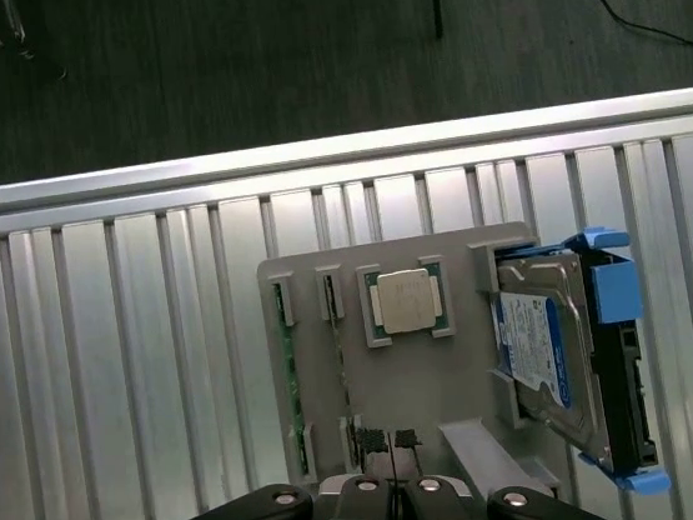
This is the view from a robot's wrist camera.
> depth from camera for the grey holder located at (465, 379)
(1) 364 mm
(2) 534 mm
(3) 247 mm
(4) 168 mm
(1) 364 mm
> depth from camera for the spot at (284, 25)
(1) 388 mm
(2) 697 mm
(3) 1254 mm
(3) 1254 mm
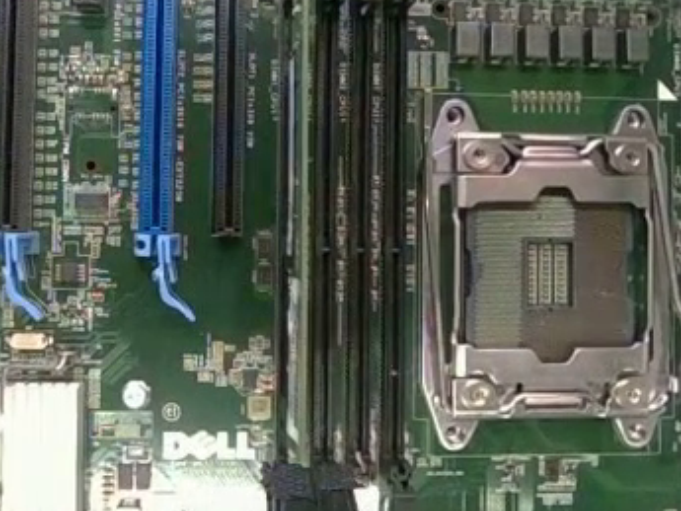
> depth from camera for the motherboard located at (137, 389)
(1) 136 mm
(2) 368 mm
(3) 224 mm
(3) 224 mm
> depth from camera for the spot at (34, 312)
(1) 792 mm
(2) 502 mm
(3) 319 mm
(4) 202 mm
(4) 202 mm
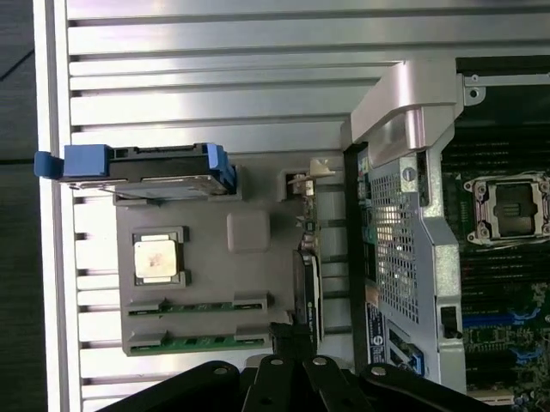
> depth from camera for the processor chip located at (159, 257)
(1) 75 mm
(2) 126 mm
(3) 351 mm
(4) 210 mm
(3) 351 mm
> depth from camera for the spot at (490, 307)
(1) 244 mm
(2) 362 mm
(2) 362 mm
